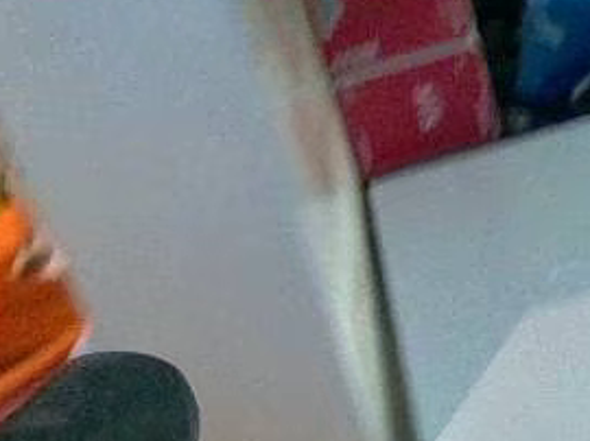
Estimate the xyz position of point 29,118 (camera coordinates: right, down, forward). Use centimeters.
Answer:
(-8.9, -3.3, 31.9)

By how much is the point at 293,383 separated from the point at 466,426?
100 millimetres

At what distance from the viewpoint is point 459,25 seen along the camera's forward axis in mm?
901

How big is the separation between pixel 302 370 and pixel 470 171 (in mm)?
515

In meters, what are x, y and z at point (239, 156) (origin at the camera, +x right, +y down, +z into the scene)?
(-0.019, -0.021, 0.317)

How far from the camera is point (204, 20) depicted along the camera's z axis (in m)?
0.304

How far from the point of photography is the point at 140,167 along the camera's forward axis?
12.65 inches

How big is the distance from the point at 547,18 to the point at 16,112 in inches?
30.67

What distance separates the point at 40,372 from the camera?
40.1cm

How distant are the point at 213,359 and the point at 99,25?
0.417 ft

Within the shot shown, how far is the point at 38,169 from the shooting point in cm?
32.4

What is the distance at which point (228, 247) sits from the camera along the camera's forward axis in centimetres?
32.9

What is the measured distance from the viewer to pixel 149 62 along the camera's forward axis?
0.309 m

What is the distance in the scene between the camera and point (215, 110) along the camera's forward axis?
1.027 feet

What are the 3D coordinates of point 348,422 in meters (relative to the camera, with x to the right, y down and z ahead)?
(0.022, 0.082, 0.352)

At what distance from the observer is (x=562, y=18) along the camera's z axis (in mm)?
962
